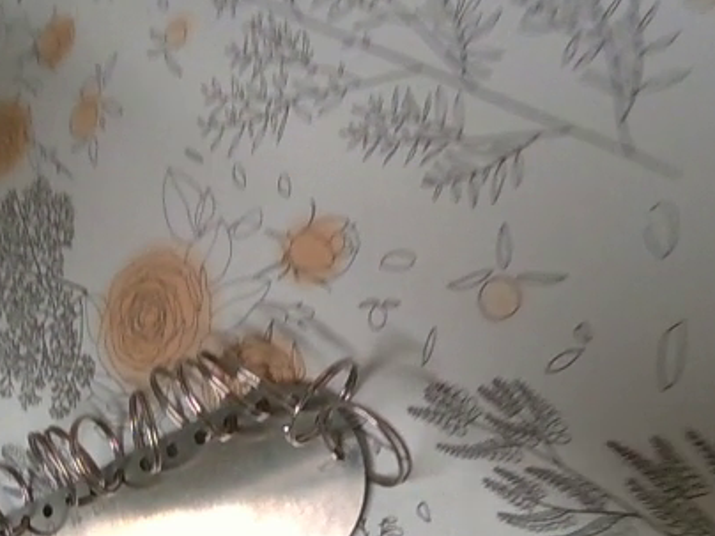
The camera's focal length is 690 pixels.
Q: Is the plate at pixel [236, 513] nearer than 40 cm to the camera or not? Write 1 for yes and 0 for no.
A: 1
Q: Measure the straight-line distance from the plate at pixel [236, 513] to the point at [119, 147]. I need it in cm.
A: That's roughly 11.9 cm.
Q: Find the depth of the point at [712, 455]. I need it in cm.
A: 12.9 cm from the camera.
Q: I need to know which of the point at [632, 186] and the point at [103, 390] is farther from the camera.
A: Probably the point at [103, 390].
